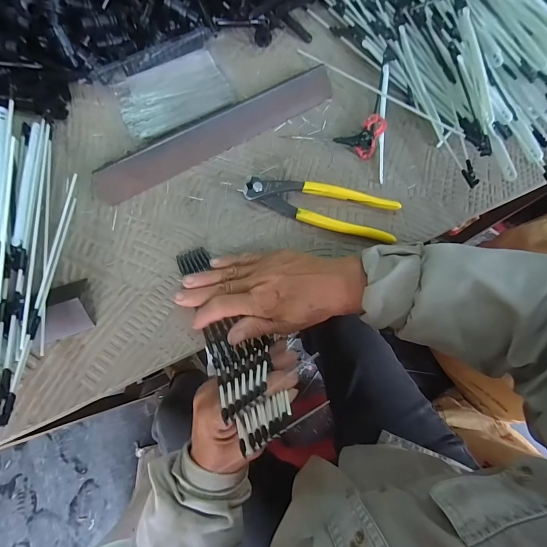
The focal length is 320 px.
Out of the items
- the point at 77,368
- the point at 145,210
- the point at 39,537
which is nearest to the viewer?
the point at 77,368

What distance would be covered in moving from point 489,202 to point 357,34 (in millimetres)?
266

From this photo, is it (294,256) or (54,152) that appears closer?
(294,256)

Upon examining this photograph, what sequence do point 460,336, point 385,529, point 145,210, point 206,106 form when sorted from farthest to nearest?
point 206,106 > point 145,210 > point 460,336 > point 385,529

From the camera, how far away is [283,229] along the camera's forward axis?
0.344 meters

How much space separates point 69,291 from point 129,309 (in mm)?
58

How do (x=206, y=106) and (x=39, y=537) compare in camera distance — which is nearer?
(x=206, y=106)

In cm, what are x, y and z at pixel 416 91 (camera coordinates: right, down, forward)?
(16.5, -21.0, 37.4)

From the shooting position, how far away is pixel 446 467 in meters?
0.378

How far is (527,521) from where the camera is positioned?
183 millimetres

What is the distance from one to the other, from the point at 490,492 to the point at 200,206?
33.6 cm

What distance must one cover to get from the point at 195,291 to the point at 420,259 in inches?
8.03

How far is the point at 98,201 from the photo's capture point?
345 millimetres

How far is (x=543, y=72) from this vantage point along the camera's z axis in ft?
1.139

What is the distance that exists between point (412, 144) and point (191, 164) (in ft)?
0.846

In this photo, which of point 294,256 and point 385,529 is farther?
point 294,256

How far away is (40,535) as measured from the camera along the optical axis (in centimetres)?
94.0

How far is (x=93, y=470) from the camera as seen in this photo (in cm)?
98.7

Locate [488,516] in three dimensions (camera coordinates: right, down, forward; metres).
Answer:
(0.128, 0.145, 0.194)

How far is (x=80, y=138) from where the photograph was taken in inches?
14.56

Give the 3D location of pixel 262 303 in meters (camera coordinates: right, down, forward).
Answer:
(-0.010, 0.026, 0.283)

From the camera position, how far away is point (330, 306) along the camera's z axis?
0.940ft

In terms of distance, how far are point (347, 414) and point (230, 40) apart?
1.801 feet
